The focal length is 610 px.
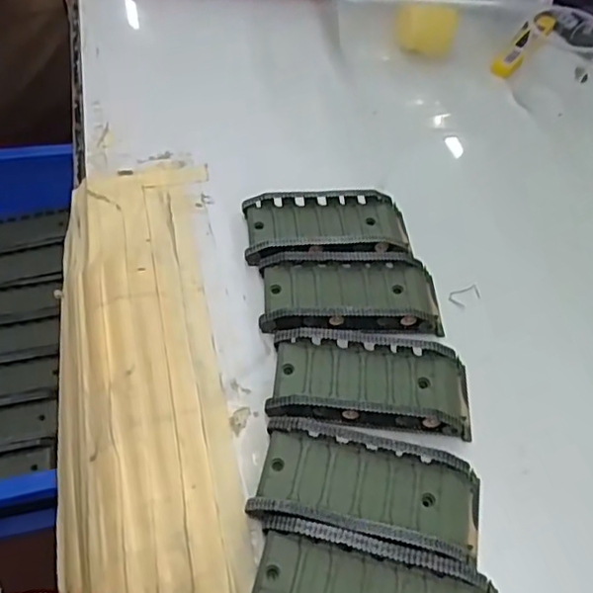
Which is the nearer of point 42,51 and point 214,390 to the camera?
point 214,390

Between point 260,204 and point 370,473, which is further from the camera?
point 260,204

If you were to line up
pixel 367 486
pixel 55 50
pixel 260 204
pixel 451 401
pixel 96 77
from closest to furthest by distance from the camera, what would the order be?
pixel 367 486, pixel 451 401, pixel 260 204, pixel 96 77, pixel 55 50

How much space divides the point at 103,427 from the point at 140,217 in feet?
0.452

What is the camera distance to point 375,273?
1.111ft

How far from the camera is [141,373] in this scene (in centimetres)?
29.3

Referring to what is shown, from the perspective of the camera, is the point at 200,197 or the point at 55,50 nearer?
the point at 200,197

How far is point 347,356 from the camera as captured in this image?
30.6 cm

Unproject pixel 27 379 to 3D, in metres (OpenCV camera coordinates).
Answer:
(-0.235, 0.072, 0.536)

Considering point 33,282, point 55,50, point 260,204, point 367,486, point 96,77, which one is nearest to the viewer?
point 367,486

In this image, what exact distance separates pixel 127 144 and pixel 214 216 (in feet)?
0.289

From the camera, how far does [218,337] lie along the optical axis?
321mm

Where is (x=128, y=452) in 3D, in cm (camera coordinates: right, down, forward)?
(-7.4, 6.8, 27.0)

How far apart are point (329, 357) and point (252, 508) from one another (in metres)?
0.083

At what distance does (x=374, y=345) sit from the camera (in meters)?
0.308

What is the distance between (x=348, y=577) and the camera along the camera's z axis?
0.240 meters

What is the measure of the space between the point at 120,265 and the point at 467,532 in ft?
0.720

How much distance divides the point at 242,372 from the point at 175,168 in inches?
6.29

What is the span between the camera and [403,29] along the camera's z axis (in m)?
0.478

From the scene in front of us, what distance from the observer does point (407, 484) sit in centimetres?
26.5

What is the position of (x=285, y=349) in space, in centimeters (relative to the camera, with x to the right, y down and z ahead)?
(-0.6, 2.6, 30.7)

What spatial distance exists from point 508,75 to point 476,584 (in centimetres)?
40.6

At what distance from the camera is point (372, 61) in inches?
19.51
